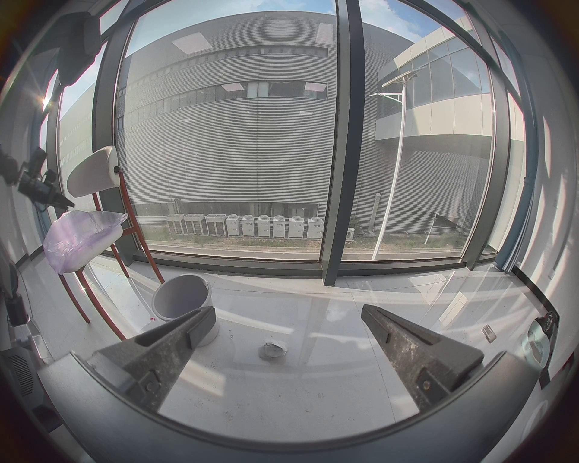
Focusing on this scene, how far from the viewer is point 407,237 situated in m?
0.896

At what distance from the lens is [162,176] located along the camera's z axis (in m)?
0.740

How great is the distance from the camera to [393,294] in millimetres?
769

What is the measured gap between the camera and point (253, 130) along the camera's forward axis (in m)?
0.656

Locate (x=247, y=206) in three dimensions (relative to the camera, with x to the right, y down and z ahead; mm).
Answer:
(-220, -139, 832)

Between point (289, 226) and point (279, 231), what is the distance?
65mm

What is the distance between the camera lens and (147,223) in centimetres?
87.6

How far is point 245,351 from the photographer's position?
0.509 metres

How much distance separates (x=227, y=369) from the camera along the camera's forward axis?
433mm

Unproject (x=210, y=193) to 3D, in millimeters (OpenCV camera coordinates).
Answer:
(-427, -215, 798)

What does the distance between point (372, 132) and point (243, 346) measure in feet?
3.644

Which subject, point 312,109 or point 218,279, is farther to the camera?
point 218,279

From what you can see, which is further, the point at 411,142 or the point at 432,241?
the point at 432,241

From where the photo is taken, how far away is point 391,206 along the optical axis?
804 millimetres

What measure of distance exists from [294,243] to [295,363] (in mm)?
616

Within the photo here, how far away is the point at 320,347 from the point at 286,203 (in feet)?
2.260

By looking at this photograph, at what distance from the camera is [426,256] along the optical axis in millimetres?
974

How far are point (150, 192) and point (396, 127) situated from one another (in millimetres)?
1462

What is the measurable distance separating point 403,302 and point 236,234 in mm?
1041

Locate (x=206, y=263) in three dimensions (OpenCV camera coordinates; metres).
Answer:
(-0.515, 0.194, 0.908)

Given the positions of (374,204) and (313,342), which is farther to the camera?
(374,204)
